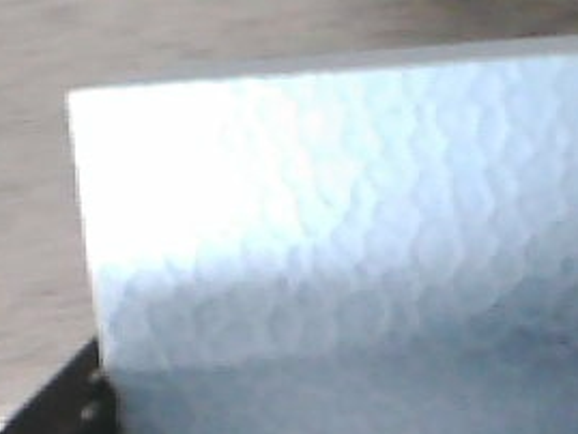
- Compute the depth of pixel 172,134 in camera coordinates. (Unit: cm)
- About 10.5 centimeters
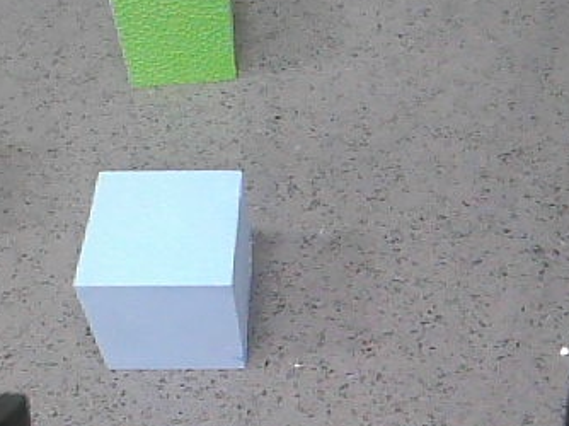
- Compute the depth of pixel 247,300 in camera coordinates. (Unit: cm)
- About 36.8 centimeters
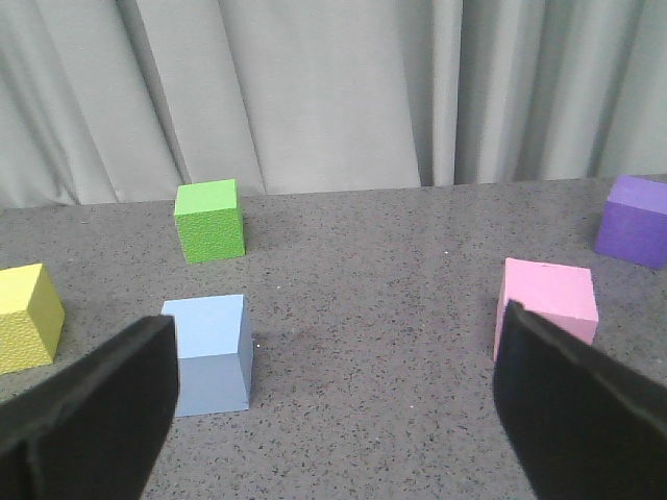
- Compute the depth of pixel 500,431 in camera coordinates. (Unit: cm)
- About 35.1 centimeters
